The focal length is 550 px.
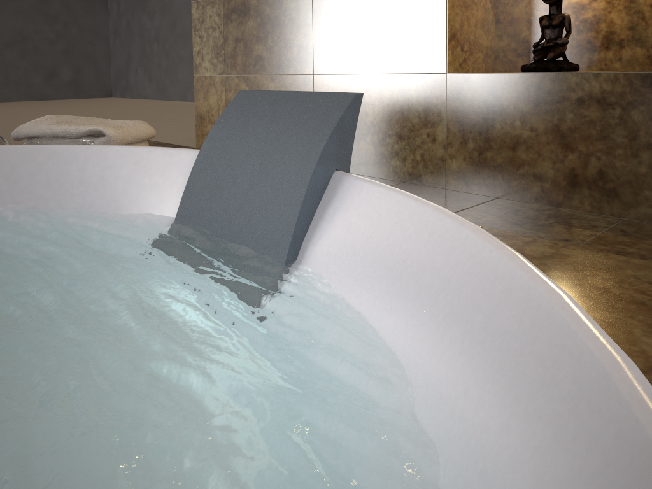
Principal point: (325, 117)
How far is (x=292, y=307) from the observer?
649 mm

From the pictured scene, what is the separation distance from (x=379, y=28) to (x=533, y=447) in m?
1.61

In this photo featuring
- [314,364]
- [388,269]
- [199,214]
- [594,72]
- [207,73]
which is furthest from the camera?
[207,73]

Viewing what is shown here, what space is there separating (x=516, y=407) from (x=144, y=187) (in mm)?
933

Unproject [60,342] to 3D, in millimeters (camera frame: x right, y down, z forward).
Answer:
(-279, 236, 578)

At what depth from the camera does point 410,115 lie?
1.77 m

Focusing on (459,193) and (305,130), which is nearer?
(305,130)

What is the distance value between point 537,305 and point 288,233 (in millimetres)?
478

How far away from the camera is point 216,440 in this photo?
1.38 feet

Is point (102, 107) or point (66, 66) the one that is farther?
point (66, 66)

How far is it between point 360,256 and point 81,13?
886 cm

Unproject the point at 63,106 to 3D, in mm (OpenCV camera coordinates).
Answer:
(-3106, -133, 6507)

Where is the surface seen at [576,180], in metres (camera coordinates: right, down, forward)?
(0.64, 0.16, 1.41)

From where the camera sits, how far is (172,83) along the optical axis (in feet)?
24.5

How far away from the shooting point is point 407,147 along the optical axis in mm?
1790

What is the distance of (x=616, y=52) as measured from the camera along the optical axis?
159cm

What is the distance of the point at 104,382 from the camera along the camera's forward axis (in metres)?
0.51

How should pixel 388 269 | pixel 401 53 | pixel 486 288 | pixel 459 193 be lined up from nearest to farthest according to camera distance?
1. pixel 486 288
2. pixel 388 269
3. pixel 459 193
4. pixel 401 53

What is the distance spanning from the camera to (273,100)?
1039 millimetres

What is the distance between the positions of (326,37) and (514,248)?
138 cm

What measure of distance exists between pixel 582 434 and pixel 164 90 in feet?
25.5

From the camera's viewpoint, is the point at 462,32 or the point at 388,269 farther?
the point at 462,32

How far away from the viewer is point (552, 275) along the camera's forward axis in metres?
0.65
